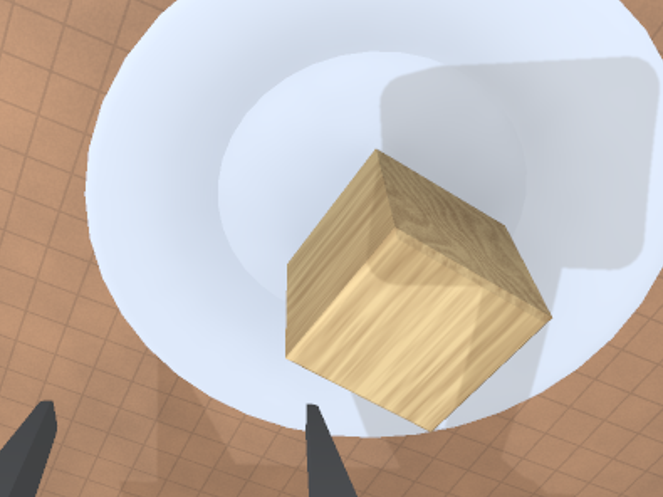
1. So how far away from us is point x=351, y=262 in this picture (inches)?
6.3 in from the camera.
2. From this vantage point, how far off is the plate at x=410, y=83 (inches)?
7.0 in or so.
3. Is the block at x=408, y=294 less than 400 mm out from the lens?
yes
